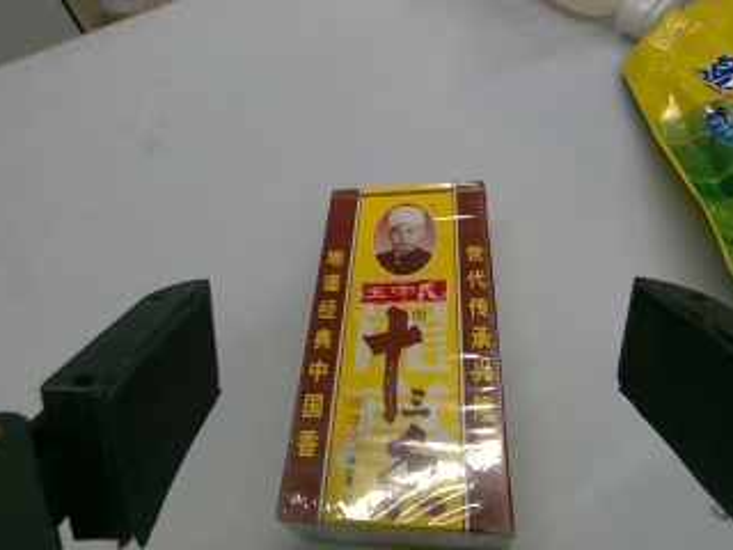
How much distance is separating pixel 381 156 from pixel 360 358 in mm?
122

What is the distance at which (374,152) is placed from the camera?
243 millimetres

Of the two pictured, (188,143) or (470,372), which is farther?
(188,143)

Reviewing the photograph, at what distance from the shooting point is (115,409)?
63 mm

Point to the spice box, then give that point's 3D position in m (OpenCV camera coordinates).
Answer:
(399, 370), at (0.010, 0.028, 0.144)

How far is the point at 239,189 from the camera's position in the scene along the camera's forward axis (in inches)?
9.53

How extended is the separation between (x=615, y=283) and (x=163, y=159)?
0.743ft

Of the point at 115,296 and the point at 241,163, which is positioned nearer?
the point at 115,296

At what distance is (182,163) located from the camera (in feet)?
0.86

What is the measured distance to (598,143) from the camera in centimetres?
22.2

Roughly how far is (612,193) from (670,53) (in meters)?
0.09

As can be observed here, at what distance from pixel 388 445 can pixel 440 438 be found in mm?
14

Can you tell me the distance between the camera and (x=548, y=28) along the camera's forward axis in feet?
0.94

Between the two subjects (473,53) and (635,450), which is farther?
(473,53)

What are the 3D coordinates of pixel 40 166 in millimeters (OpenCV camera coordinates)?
(-187, -62, 282)

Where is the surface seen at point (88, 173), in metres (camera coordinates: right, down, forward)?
(-0.152, -0.056, 0.270)

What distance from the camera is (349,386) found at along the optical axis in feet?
0.47

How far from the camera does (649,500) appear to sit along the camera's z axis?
0.14 meters
